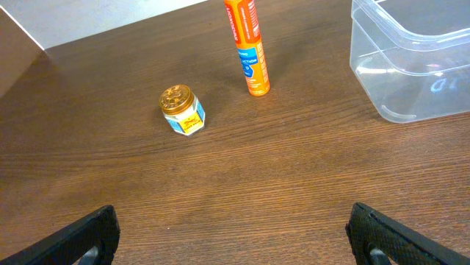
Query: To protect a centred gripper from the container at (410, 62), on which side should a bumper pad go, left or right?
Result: right
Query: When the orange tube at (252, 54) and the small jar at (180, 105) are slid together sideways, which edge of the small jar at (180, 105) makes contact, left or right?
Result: right
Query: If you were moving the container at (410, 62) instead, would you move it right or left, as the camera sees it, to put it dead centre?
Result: left
